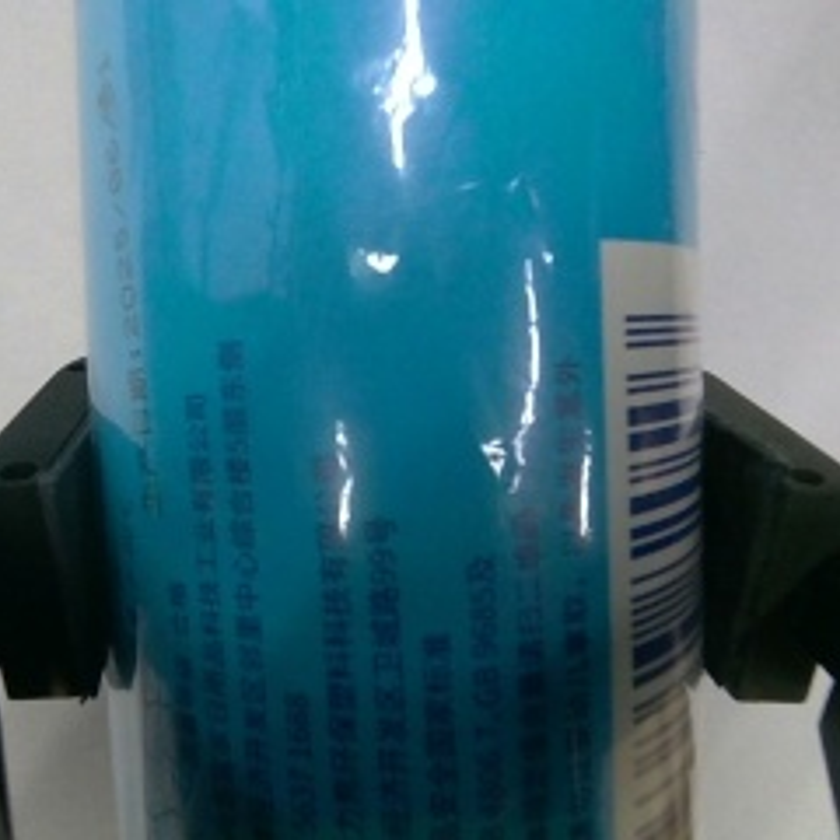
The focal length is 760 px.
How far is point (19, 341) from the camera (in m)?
0.11
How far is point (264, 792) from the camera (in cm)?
6.8
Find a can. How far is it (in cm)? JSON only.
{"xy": [386, 173], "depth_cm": 6.3}
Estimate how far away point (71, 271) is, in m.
0.11
